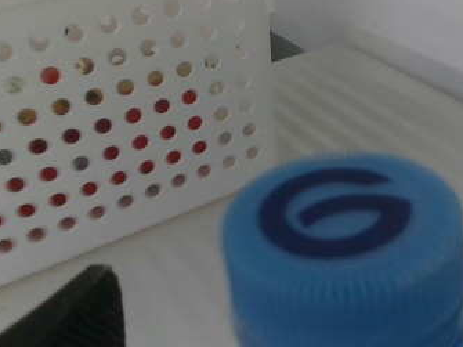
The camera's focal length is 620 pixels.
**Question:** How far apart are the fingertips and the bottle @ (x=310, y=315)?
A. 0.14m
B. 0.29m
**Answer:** A.

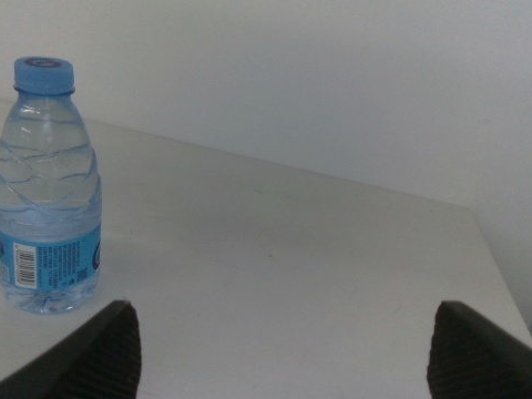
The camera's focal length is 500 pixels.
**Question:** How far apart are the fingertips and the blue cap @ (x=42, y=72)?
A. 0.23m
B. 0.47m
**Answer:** A.

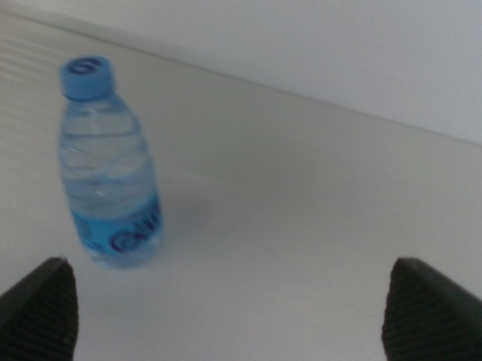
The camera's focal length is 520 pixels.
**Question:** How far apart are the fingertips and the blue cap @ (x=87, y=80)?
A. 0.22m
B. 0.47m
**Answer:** A.

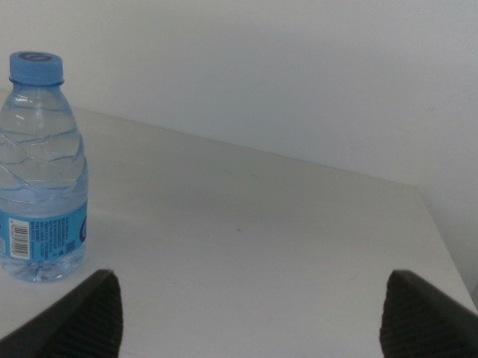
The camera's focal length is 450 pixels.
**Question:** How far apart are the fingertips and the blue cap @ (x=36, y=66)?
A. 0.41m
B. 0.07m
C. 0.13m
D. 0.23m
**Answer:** D.

